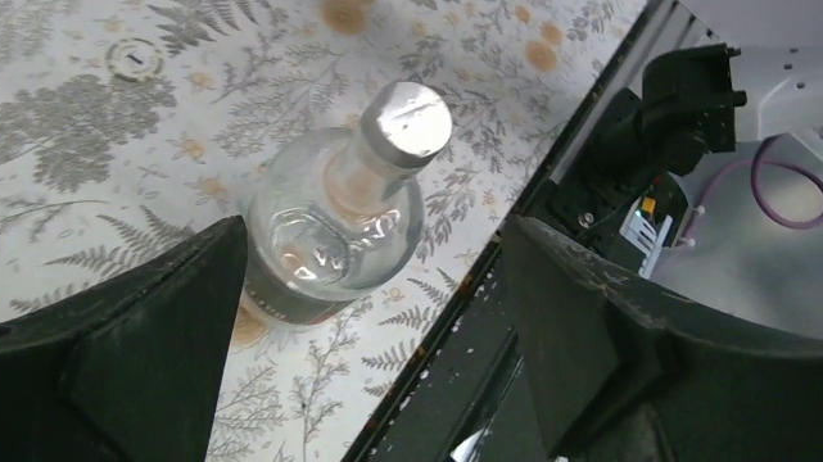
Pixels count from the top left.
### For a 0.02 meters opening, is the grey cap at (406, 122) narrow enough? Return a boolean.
false

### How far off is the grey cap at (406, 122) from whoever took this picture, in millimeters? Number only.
209

